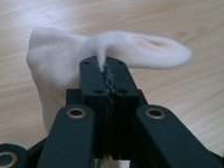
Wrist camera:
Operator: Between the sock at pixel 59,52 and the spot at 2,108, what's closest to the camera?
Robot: sock at pixel 59,52
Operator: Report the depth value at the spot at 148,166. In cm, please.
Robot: 7.5
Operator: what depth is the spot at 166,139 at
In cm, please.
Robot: 6.6
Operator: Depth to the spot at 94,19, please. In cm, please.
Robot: 32.2
